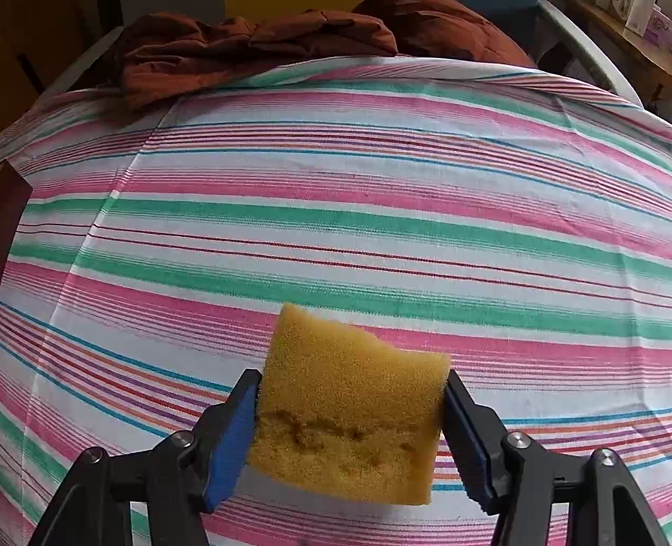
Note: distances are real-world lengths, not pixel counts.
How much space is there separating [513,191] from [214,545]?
0.807 ft

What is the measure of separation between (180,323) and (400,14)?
456 millimetres

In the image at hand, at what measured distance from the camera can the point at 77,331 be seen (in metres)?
0.15

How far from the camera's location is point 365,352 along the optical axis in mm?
99

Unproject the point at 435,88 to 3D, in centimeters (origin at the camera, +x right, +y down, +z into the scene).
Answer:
(7.7, -14.7, 22.2)

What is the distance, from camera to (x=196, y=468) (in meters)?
0.06

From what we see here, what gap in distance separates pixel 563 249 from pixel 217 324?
19.0 centimetres

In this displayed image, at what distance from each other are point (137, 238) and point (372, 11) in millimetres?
447

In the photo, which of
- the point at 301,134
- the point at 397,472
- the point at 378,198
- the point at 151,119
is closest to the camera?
the point at 397,472

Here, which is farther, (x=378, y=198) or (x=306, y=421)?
(x=378, y=198)

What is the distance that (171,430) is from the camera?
0.12m

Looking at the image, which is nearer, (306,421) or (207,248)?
(306,421)

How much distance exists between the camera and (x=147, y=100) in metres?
0.20

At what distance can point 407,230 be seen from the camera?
16.5 centimetres

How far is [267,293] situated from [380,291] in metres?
0.05

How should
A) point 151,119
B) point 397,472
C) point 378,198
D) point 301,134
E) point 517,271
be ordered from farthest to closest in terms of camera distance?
point 151,119 → point 301,134 → point 378,198 → point 517,271 → point 397,472

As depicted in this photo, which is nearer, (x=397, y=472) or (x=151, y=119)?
(x=397, y=472)

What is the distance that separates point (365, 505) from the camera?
0.11 m

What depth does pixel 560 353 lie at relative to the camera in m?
0.13

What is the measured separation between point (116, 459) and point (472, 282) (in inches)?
6.30

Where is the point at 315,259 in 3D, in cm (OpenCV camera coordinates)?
(-1.0, -0.7, 16.1)

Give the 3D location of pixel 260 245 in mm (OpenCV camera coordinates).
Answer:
(-39, -14, 167)

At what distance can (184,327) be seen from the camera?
0.15 meters
